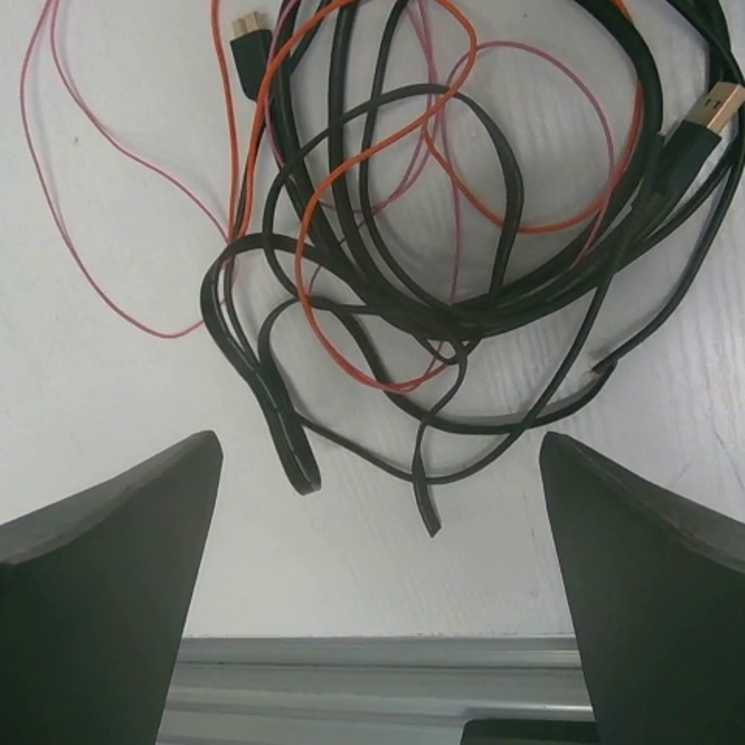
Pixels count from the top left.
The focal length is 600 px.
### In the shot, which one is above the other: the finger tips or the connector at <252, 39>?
the connector at <252, 39>

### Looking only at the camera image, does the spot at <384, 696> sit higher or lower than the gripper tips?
lower

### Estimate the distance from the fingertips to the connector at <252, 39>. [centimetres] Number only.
15.5

